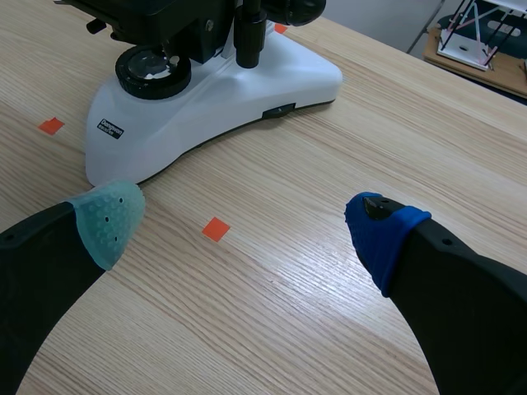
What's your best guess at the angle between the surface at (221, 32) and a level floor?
Approximately 81 degrees.
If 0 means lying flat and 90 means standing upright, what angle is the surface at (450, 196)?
Approximately 0 degrees.
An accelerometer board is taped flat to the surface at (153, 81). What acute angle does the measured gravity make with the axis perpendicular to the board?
Approximately 8 degrees.
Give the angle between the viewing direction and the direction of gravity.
Approximately 30 degrees.
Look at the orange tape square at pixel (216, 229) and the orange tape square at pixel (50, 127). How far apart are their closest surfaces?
Approximately 19.7 centimetres.
